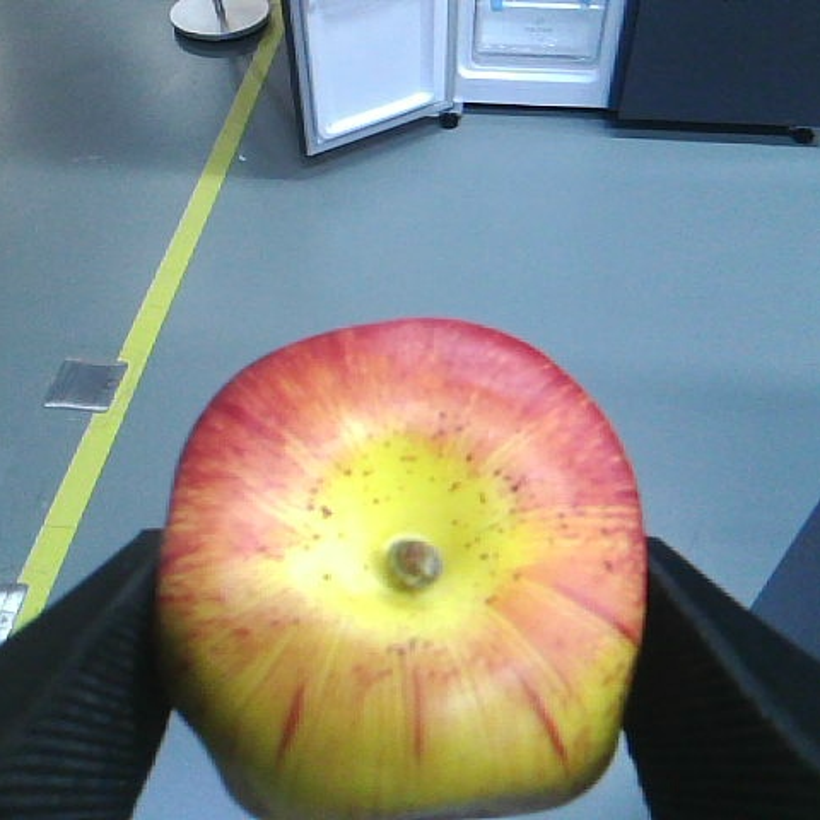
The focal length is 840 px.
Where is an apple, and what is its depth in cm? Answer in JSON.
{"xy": [400, 593], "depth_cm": 10.3}
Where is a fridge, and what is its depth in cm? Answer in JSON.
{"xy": [378, 64], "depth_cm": 180.7}
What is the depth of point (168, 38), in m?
2.356
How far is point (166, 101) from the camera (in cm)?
213.5
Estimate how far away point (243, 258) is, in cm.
173.2
